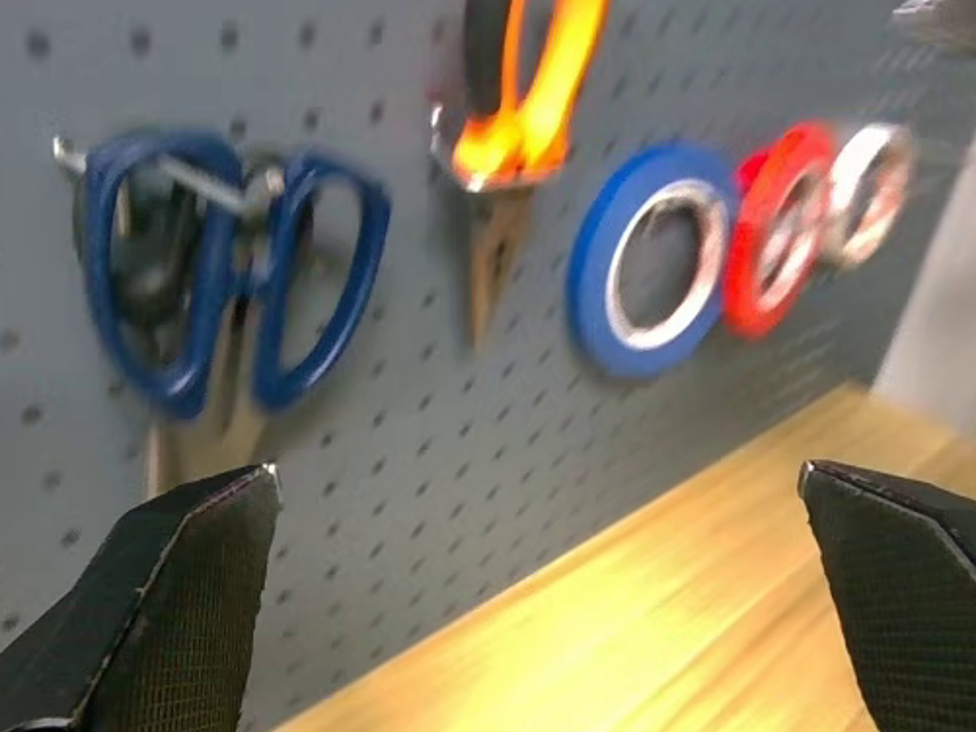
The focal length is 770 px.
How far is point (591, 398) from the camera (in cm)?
40.2
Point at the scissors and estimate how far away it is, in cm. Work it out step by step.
Location: (240, 292)
Edges: (86, 275), (375, 275)
Apparent size = 375 - 86 = 289 px
Real size ≈ 8.2 cm
Distance from the camera = focal length * real size / apparent size = 770 * 8.2 / 289 = 21.8 cm
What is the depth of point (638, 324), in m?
0.383
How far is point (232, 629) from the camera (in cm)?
8.5
